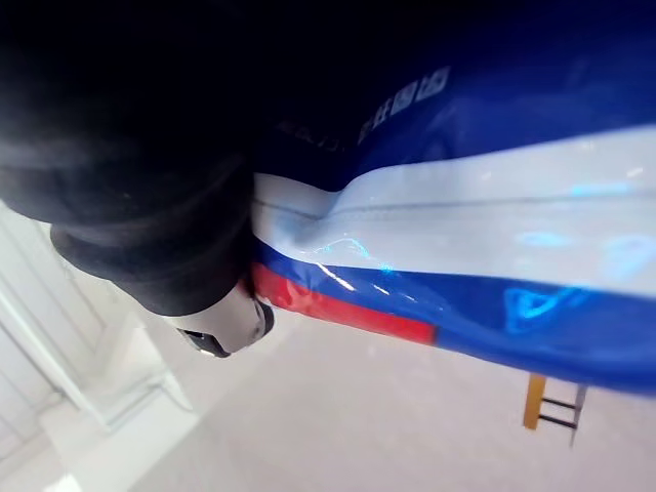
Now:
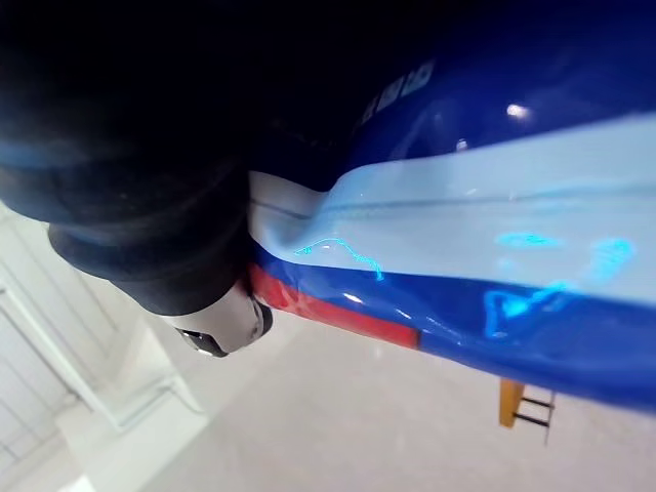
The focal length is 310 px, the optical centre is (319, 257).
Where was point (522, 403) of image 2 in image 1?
[543, 404]
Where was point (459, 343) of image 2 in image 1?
on the gripper
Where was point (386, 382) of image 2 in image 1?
[391, 380]
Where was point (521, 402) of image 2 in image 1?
[542, 403]
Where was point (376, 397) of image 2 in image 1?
[379, 395]
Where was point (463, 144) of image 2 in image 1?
moved
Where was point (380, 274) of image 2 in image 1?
moved
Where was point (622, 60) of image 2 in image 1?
on the gripper
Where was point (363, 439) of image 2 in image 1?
[363, 438]
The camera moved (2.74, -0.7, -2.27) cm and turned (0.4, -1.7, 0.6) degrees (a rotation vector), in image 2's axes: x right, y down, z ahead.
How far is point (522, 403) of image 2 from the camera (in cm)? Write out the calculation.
In image 1: (543, 404)
Lens distortion: small
Corrected for the turn = (543, 404) rotated by (-0.4, 1.7, -0.6) degrees = (560, 408)
Disparity in x = 560 - 522 = 38 px
Pixels from centre = 560 - 319 = 241 px
Depth = (focal length · move right - pixels from centre · move ahead) / disparity = (310 · 2.74 - 241 · (-2.27)) / 38 = (849.4 - (-547.07)) / 38 = 1396.47 / 38 = 36.7 cm
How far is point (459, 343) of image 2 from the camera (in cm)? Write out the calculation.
In image 1: it moves with the camera, so can't triangulate
Depth ≈ 4.7 cm
